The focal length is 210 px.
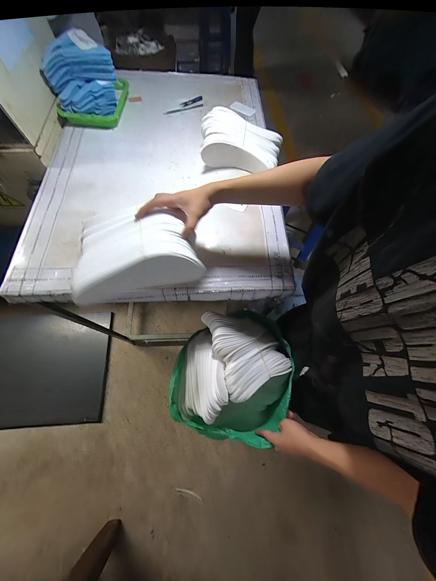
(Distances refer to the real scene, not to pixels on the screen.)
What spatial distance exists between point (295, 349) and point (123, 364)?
3.605ft

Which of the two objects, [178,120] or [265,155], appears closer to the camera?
[265,155]

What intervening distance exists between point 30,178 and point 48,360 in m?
1.02

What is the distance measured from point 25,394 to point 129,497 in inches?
31.36

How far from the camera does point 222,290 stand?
52.3cm

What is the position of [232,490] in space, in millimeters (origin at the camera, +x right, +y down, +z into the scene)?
(75, 1056, 1080)

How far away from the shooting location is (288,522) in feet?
3.34

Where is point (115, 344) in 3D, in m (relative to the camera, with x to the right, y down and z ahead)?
(-0.647, 0.343, 1.299)

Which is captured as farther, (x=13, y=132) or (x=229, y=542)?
(x=229, y=542)

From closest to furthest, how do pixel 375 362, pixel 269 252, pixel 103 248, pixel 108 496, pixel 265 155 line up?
pixel 375 362, pixel 103 248, pixel 269 252, pixel 265 155, pixel 108 496

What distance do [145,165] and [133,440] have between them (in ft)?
4.41

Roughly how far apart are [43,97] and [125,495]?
1.71 m

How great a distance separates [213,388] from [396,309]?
1.417 feet

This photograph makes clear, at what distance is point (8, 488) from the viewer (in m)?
1.03

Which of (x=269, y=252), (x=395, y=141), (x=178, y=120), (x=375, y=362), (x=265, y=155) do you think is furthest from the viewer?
(x=178, y=120)

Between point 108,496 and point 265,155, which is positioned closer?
point 265,155

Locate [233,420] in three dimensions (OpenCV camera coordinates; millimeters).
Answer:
(51, 422, 668)

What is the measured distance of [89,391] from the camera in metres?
1.21

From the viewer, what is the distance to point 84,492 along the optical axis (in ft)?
3.36

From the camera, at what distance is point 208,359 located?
0.58m

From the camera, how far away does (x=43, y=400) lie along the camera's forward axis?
45.77 inches

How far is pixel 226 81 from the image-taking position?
2.864ft

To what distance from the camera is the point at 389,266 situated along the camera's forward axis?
23.8 centimetres
